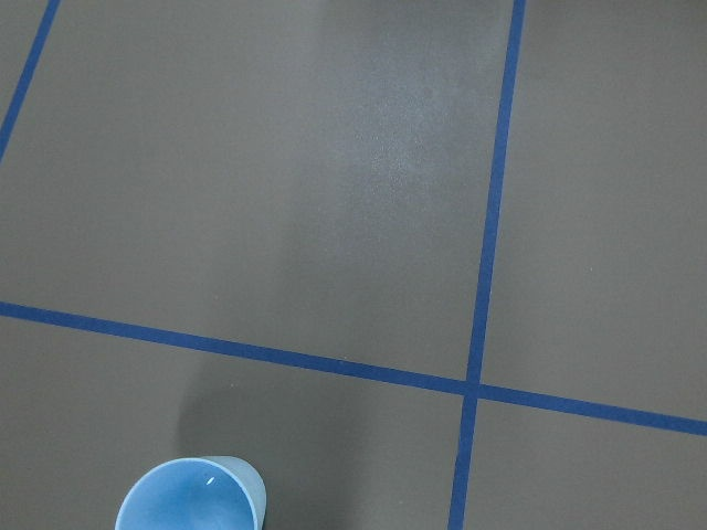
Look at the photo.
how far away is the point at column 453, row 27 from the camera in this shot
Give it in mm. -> The depth is 435 mm.
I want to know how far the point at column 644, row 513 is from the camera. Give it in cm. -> Roughly 34.8 cm.
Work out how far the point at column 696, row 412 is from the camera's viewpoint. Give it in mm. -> The depth is 363 mm.
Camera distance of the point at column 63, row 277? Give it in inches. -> The point at column 63, row 277 sits about 15.3 in away.
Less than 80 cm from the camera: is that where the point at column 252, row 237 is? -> yes
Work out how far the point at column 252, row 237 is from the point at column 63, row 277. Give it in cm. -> That's roughly 14.6 cm.
